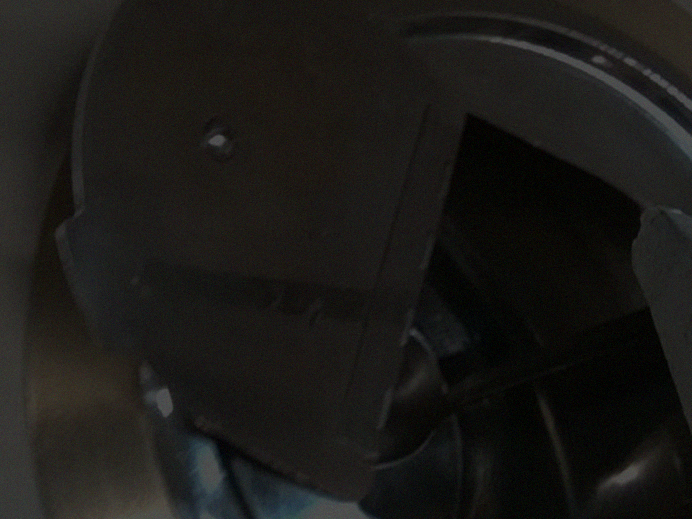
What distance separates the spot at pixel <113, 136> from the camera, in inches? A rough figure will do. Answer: Approximately 8 inches
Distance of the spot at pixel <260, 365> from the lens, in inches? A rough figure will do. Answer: Approximately 9 inches
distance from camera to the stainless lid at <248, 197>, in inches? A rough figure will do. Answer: Approximately 9 inches
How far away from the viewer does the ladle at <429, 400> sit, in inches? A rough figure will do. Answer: Approximately 10 inches
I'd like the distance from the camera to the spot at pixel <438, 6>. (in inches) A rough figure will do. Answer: Approximately 12 inches
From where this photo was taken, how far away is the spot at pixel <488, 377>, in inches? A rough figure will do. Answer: Approximately 11 inches
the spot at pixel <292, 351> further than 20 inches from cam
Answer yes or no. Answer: No
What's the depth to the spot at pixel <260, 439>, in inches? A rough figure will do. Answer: Approximately 9 inches
